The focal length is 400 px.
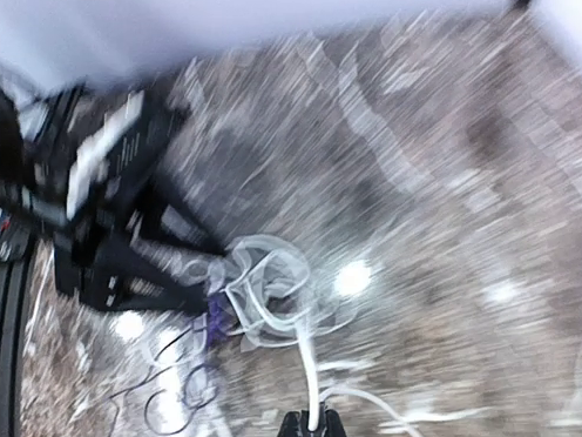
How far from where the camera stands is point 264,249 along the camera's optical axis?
1.157 ft

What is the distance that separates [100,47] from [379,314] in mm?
530

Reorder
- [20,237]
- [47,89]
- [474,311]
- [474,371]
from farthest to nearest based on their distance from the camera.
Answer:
[47,89]
[20,237]
[474,311]
[474,371]

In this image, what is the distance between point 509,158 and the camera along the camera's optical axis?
14.00 inches

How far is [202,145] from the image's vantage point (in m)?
0.434

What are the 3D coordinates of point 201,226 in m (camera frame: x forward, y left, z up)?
(0.284, 0.064, -0.005)

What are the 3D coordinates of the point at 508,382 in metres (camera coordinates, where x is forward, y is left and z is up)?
(0.255, -0.163, -0.124)

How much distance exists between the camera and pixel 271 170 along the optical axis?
397 millimetres

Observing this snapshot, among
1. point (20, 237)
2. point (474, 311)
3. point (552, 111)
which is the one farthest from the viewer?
point (20, 237)

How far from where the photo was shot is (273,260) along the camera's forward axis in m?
0.346

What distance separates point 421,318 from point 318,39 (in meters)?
0.387

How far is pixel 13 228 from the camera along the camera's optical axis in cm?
42.2

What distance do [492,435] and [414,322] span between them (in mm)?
108

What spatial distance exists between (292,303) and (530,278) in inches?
7.95

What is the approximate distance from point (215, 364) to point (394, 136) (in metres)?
0.274

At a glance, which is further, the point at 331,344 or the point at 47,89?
the point at 47,89

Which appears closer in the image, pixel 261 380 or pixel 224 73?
pixel 261 380

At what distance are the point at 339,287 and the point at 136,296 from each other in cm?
15.9

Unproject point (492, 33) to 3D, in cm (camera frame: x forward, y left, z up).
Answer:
(46.1, -27.2, 25.4)

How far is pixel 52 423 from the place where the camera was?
0.296 meters

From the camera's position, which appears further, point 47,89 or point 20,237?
point 47,89

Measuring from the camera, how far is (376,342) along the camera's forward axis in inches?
11.55

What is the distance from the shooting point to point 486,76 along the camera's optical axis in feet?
1.373
